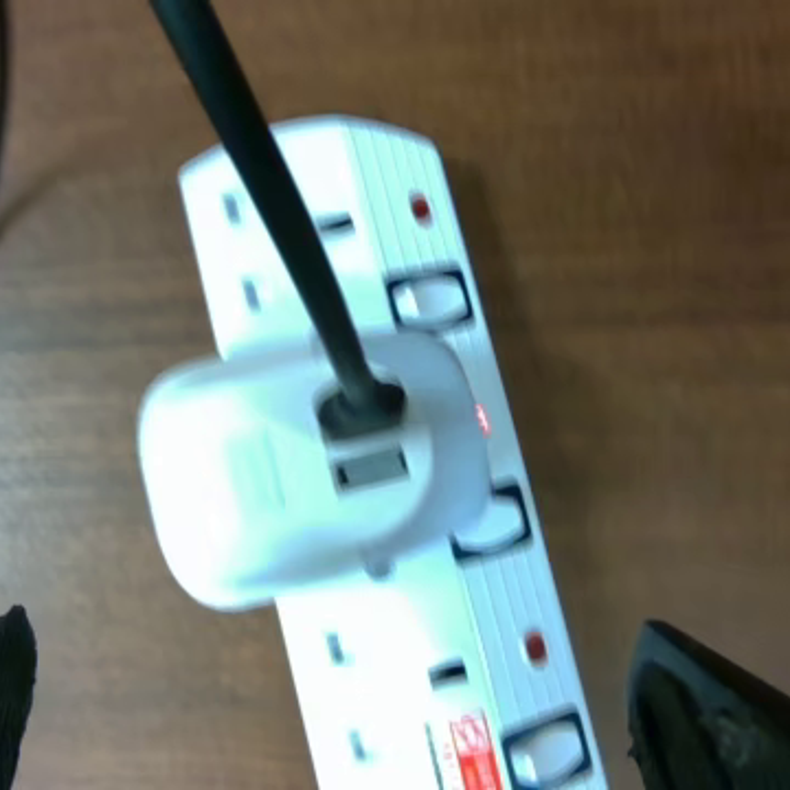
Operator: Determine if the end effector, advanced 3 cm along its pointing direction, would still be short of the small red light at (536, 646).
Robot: yes
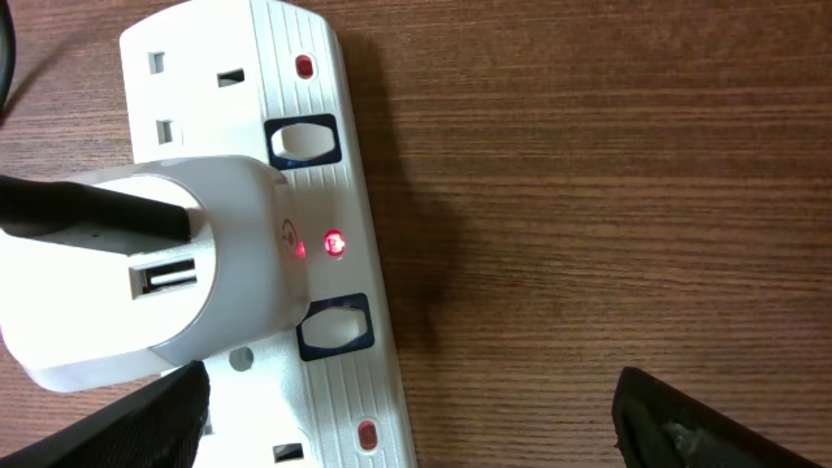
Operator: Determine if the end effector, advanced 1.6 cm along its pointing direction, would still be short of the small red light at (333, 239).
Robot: yes
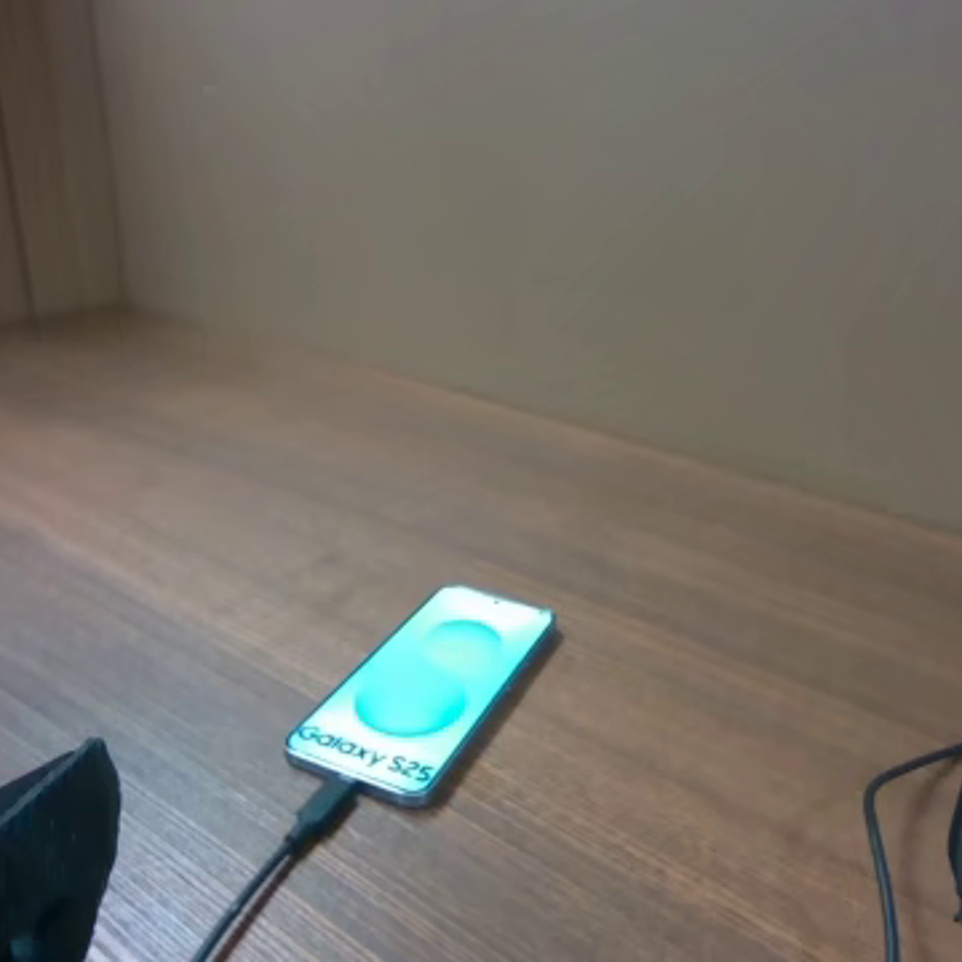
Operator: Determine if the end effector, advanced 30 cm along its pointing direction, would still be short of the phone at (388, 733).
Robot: no
